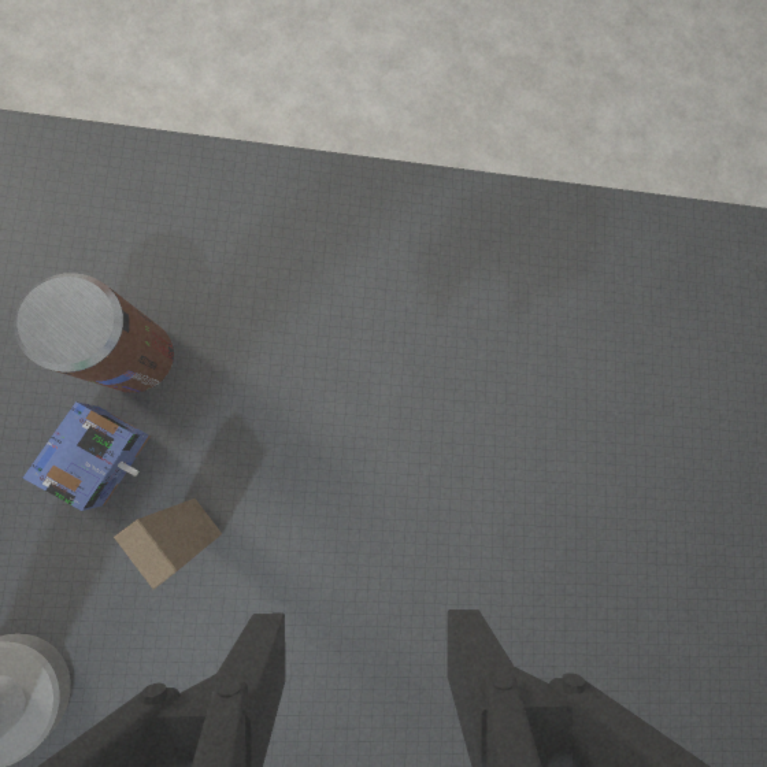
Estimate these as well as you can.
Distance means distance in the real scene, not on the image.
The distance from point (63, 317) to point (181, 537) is 163 mm.
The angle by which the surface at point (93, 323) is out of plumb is 90 deg.
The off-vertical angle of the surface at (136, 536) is 90 deg.
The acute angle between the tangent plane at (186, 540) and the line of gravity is 0 deg.
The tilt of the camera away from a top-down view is 11 deg.
